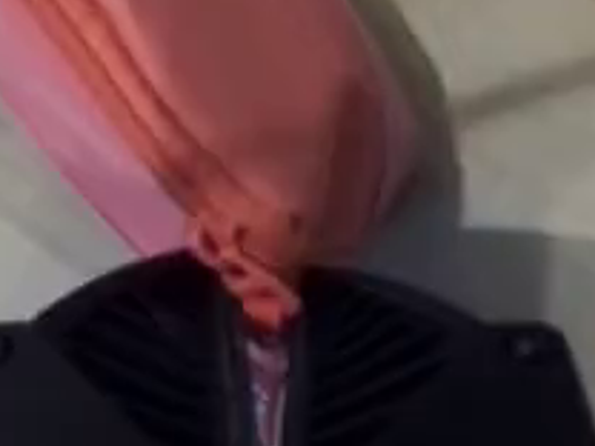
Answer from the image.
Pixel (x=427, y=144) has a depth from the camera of 0.262 m.
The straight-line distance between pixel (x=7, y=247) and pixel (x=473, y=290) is 0.135 m.
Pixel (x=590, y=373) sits 0.258 m from the camera.
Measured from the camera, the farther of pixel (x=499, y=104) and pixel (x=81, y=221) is pixel (x=81, y=221).
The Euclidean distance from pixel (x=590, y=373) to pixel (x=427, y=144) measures 0.068 m.
